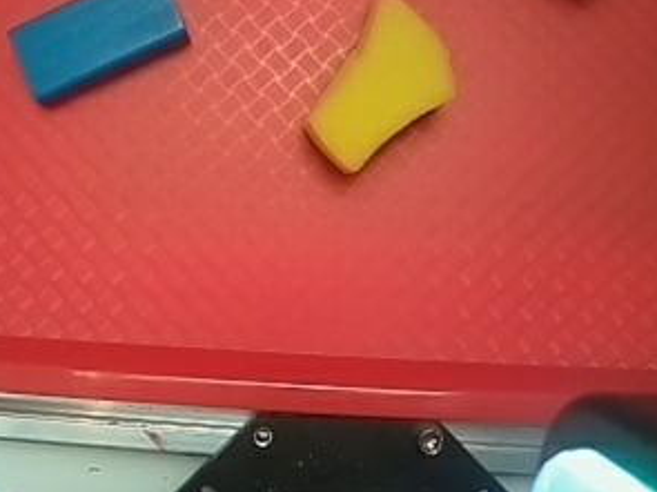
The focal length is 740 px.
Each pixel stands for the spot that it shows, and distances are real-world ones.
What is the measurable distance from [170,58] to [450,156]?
0.112m

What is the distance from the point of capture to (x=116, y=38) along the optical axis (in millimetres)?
255

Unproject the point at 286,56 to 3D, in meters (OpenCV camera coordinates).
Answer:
(-0.015, -0.071, 0.274)

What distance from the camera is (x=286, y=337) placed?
10.84 inches

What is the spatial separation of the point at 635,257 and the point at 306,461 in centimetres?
14.5

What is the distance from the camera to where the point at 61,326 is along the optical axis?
0.878 feet

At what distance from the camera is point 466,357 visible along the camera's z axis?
28.2 cm

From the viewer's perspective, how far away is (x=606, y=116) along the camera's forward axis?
0.288 meters

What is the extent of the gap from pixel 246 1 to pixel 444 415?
0.553 feet

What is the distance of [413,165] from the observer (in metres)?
0.279

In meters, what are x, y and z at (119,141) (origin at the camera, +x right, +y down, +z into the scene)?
(-0.078, -0.039, 0.269)

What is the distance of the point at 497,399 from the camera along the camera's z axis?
10.63 inches

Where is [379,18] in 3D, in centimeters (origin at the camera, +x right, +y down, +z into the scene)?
(1.8, -7.7, 24.9)

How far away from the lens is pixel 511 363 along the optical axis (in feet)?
0.928

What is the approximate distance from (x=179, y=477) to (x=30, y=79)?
159 mm

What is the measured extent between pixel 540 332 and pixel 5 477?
210 mm

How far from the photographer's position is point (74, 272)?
0.268m

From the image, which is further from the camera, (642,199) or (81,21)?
(642,199)

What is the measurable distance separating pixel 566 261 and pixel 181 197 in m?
0.146
